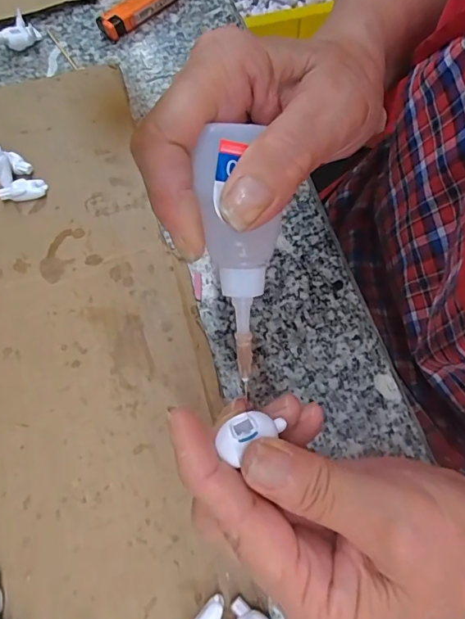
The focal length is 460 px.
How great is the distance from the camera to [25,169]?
0.30 metres

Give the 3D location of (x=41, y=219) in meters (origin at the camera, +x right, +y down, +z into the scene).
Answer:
(-0.124, -0.060, 0.297)

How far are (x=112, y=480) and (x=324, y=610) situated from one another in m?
0.13

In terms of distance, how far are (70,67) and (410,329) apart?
0.31 metres

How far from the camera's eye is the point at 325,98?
15.1 centimetres

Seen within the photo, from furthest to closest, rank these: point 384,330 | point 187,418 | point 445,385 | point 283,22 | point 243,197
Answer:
1. point 283,22
2. point 384,330
3. point 445,385
4. point 187,418
5. point 243,197

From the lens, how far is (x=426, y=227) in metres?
0.23

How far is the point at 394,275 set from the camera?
272 millimetres

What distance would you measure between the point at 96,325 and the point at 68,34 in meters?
0.25

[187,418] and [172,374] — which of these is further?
[172,374]

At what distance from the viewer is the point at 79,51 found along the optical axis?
1.141 ft

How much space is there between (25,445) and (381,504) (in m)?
0.19

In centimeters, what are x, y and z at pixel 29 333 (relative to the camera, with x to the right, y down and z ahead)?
(-11.8, 1.3, 27.2)

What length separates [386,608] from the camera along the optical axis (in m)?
0.16

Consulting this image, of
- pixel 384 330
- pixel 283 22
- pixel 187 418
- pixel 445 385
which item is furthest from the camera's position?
pixel 283 22

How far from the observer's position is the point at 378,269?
13.03 inches

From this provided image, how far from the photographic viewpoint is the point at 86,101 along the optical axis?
1.061 feet

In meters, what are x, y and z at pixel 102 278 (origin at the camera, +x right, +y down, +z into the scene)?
(-0.079, -0.020, 0.281)

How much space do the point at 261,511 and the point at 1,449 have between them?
0.523ft

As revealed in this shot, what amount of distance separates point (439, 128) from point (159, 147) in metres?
0.15

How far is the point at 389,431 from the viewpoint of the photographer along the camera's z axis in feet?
0.82

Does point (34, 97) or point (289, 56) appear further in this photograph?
point (34, 97)

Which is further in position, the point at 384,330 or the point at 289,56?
the point at 384,330
